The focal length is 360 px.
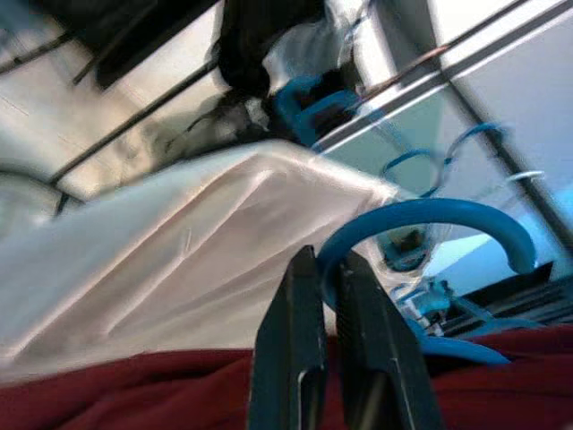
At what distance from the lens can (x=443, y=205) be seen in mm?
89

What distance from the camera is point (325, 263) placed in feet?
0.312

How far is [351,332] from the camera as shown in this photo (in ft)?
0.248

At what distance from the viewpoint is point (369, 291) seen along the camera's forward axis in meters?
0.083

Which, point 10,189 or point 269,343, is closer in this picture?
point 269,343

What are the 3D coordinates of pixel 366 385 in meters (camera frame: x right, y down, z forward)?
(0.015, 0.033, 0.068)

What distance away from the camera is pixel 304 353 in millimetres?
69

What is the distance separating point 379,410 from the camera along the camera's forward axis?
6.8cm

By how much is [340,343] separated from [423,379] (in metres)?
0.019

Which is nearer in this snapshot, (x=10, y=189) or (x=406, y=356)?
(x=406, y=356)

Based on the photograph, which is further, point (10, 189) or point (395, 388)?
point (10, 189)

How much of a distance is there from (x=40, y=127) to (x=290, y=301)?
41.39 inches

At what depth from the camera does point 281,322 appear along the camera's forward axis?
0.076 metres

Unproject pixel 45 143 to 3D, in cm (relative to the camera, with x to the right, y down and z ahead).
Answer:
(-60.3, -16.5, 89.0)

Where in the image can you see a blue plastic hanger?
(429, 219)

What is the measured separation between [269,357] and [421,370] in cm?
2.9

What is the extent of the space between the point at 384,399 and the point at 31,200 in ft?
3.199

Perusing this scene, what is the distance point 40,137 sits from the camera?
886mm
